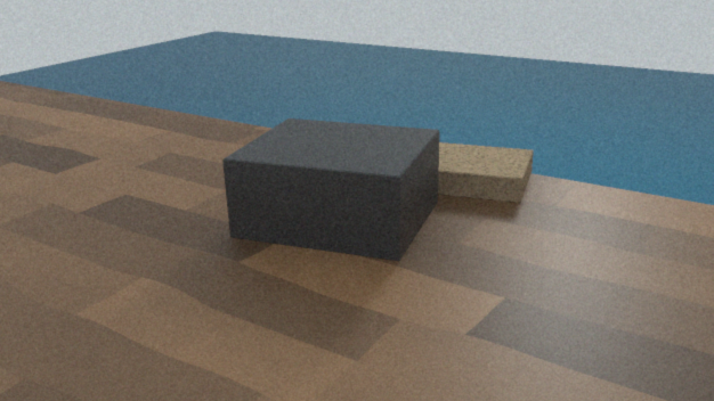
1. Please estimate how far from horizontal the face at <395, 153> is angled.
Approx. 0°.
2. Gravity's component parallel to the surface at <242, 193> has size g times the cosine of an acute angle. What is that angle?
Approx. 0°.
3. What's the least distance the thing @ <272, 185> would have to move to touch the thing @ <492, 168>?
Approx. 15 mm.
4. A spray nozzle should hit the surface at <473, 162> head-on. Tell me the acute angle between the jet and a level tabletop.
Approx. 90°.
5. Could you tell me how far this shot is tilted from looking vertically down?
Approx. 68°.
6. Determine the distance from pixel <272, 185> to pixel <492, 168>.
Approx. 182 mm.
